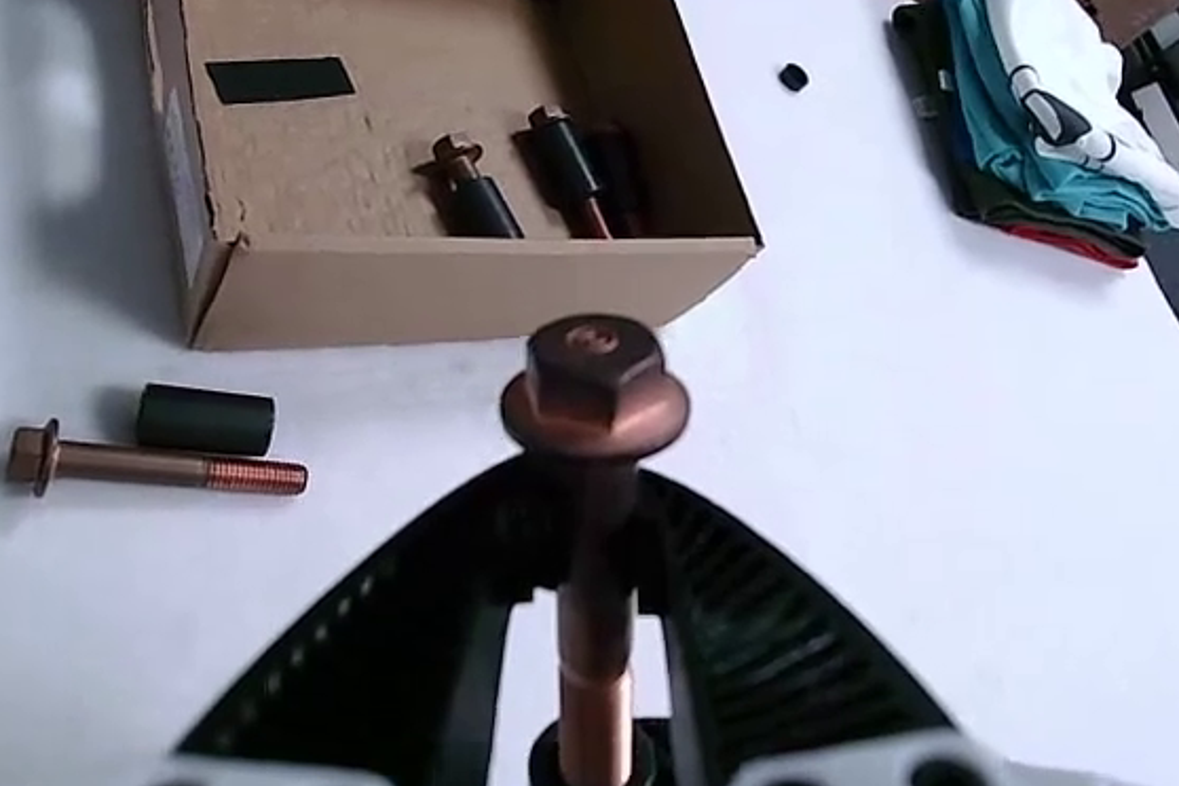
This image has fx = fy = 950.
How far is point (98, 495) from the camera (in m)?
0.255
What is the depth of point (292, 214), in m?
0.325
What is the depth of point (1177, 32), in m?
3.023
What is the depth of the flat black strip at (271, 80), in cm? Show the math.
Physical size ≈ 4.9 cm
Opposite edges: (213, 84), (348, 75)
Size in pixels = √((348 − 213)² + (84 − 75)²) = 135 px
Distance from the camera = focal length × physical size ÷ size in pixels = 950 × 4.9 ÷ 135 = 34.5 cm
